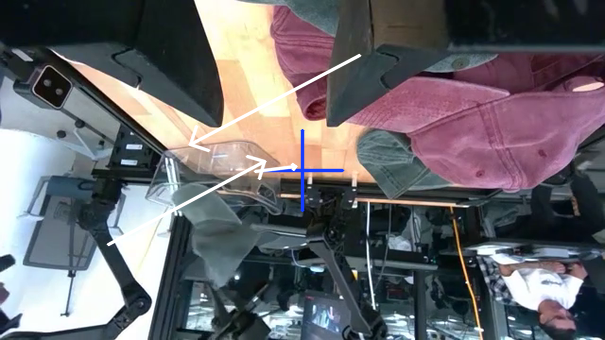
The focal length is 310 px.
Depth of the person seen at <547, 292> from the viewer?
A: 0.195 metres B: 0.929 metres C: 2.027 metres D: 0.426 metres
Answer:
C
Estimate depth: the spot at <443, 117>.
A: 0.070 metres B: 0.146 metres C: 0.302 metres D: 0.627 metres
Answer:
C
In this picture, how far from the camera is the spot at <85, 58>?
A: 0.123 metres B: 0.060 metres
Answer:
B
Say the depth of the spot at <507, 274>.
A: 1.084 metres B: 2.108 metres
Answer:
B
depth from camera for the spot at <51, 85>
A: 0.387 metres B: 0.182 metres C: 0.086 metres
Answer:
A
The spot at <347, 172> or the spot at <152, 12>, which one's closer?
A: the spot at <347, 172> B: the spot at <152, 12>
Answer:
B
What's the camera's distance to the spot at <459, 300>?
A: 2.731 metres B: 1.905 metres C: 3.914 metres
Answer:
A
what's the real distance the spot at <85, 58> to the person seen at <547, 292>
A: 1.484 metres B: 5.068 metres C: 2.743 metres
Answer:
C
